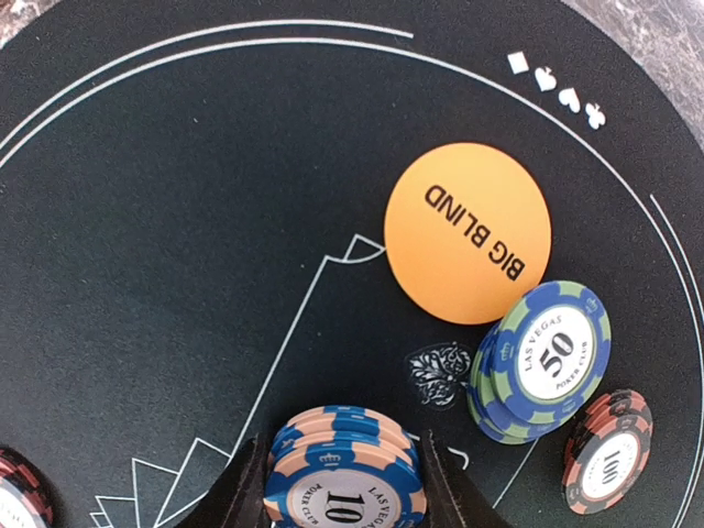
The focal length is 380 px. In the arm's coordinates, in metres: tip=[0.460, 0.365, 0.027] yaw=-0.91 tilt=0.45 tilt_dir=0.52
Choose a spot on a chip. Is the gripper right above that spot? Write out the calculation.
Chip: pixel (553, 341)
Where the gripper would land: (343, 455)
Offset right in the image: about 0.056 m
Offset up in the image: about 0.031 m
Image right, in the arm's axes = (cos(yaw), sin(yaw)) = (cos(-0.91), sin(-0.91)) = (0.614, -0.790)
Image up, in the arm's axes = (-sin(yaw), cos(yaw)) = (0.790, 0.614)
Move = offset right * image right + offset up * image up = 0.056 * (0.614, -0.790) + 0.031 * (0.790, 0.614) = (0.059, -0.025) m
Target = tip + move = (0.460, 0.365) + (0.059, -0.025) = (0.519, 0.340) m
Length of the move = sqrt(0.059^2 + (-0.025)^2) = 0.064 m
Lined up (within 0.02 m)? 0.064 >= 0.02, so no
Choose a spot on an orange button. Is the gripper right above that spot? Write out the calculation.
Orange button: pixel (468, 231)
Where the gripper would land: (343, 455)
Offset right in the image: about 0.034 m
Offset up in the image: about 0.061 m
Image right, in the arm's axes = (cos(yaw), sin(yaw)) = (cos(-0.91), sin(-0.91)) = (0.614, -0.790)
Image up, in the arm's axes = (-sin(yaw), cos(yaw)) = (0.790, 0.614)
Move = offset right * image right + offset up * image up = 0.034 * (0.614, -0.790) + 0.061 * (0.790, 0.614) = (0.069, 0.011) m
Target = tip + move = (0.460, 0.365) + (0.069, 0.011) = (0.529, 0.376) m
Length of the move = sqrt(0.069^2 + 0.011^2) = 0.070 m
Lined up (within 0.02 m)? 0.070 >= 0.02, so no
